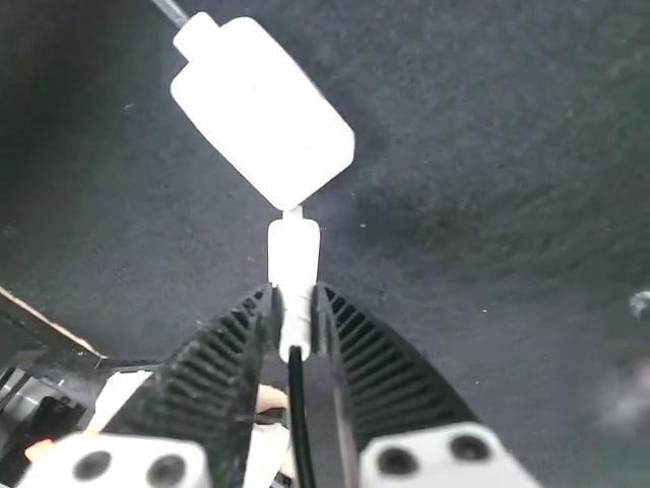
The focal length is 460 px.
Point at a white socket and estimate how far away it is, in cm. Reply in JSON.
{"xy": [262, 122], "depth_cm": 12.4}
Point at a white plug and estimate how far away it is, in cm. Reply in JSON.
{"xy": [293, 255], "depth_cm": 13.2}
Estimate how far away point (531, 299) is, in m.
0.173
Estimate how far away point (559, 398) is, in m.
0.203
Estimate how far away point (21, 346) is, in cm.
22.1
